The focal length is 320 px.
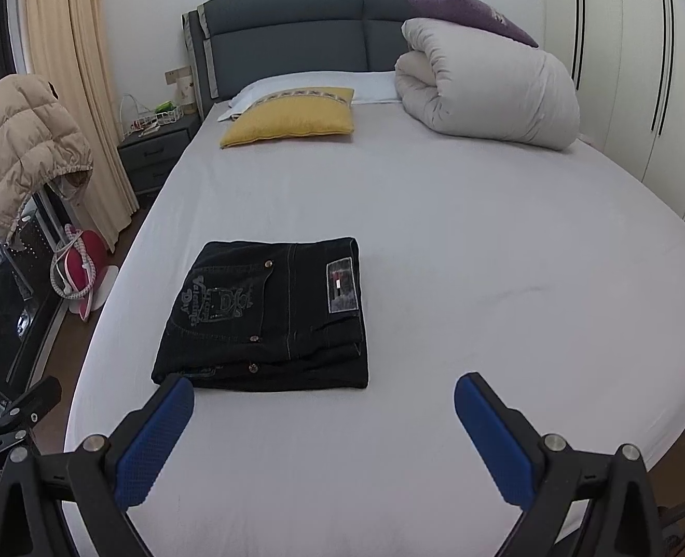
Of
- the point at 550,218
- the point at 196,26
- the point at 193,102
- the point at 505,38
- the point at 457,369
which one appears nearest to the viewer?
the point at 457,369

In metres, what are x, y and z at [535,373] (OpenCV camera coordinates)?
(0.248, 0.120, 0.342)

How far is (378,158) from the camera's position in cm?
81.8

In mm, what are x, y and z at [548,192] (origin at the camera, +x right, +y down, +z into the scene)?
(562, -230, 714)

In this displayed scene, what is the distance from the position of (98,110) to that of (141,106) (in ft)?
1.349

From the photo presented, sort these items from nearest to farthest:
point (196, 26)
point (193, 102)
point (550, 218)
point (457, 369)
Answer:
point (457, 369), point (550, 218), point (196, 26), point (193, 102)

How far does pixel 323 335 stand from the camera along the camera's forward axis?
1.173 ft

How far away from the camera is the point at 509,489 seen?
0.221 feet

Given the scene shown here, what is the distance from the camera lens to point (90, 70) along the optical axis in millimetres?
1063

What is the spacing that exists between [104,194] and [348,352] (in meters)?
1.723

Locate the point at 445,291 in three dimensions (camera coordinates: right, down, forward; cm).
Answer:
(15.2, 1.9, 45.4)

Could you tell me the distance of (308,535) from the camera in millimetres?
221

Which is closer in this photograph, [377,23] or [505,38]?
[505,38]

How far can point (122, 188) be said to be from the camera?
5.009 ft

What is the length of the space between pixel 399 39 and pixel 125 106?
1.793 m

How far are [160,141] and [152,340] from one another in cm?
158.3

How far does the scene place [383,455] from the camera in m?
0.283

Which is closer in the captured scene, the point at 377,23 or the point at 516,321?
the point at 516,321

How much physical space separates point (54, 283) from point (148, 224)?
37.69 inches

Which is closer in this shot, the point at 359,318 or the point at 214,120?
the point at 359,318

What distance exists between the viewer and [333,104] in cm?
94.9

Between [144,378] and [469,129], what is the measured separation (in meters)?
1.099

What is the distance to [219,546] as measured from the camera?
20.3cm
